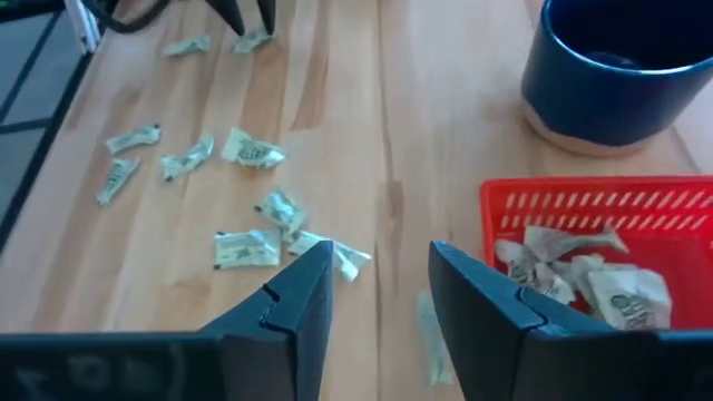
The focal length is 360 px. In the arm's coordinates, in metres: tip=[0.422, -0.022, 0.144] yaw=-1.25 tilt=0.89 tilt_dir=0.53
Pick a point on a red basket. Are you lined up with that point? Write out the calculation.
Red basket: pixel (654, 207)
Spot straight below the gripper: (427, 335)
Gap right in the picture ≈ 0.141 m
Gap up in the picture ≈ 0.063 m
Picture right, in the arm's axes = (cos(yaw), sin(yaw)) = (cos(-1.25), sin(-1.25)) = (0.315, -0.949)
Picture up, in the arm's axes = (-sin(yaw), cos(yaw)) = (0.949, 0.315)
Move = gap right × picture right + gap up × picture up = 0.141 × (0.315, -0.949) + 0.063 × (0.949, 0.315) = (0.104, -0.114) m
Target = tip + move = (0.422, -0.022) + (0.104, -0.114) = (0.526, -0.136) m
Distance to move = √(0.104² + (-0.114)²) = 0.154 m
Lined up (within 0.02 m)? 0.154 ≥ 0.02, so no
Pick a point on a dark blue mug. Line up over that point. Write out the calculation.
Dark blue mug: pixel (603, 118)
Spot straight below the gripper: (427, 335)
Gap right in the picture ≈ 0.125 m
Gap up in the picture ≈ 0.121 m
Picture right, in the arm's axes = (cos(yaw), sin(yaw)) = (cos(-1.25), sin(-1.25)) = (0.315, -0.949)
Picture up, in the arm's axes = (-sin(yaw), cos(yaw)) = (0.949, 0.315)
Move = gap right × picture right + gap up × picture up = 0.125 × (0.315, -0.949) + 0.121 × (0.949, 0.315) = (0.154, -0.081) m
Target = tip + move = (0.422, -0.022) + (0.154, -0.081) = (0.576, -0.103) m
Distance to move = √(0.154² + (-0.081)²) = 0.174 m
Lined up already (within 0.02 m)? 0.174 ≥ 0.02, so no
